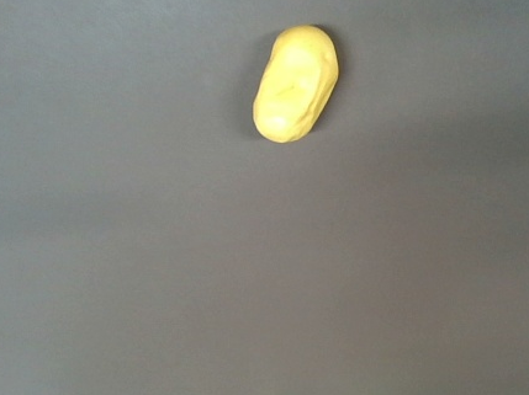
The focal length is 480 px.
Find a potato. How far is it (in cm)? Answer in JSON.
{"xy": [294, 81], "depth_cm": 37.1}
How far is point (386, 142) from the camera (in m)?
0.43
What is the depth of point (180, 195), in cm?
46.4
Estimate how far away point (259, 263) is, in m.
0.50
